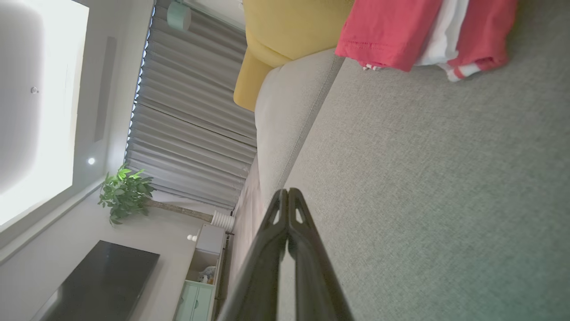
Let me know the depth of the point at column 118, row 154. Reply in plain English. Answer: The z-distance from the camera to the point at column 118, row 154 is 3.63 metres.
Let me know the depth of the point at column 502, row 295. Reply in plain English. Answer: The z-distance from the camera to the point at column 502, row 295 is 0.10 metres.
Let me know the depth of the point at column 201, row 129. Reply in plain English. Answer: The z-distance from the camera to the point at column 201, row 129 is 3.68 metres.
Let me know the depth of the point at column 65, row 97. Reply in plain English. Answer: The z-distance from the camera to the point at column 65, row 97 is 2.46 metres.
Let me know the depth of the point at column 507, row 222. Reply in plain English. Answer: The z-distance from the camera to the point at column 507, row 222 is 0.10 metres.
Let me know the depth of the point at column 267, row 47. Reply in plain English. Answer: The z-distance from the camera to the point at column 267, row 47 is 1.50 metres.
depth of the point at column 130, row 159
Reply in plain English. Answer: The camera is separated from the point at column 130, row 159 by 3.75 metres.
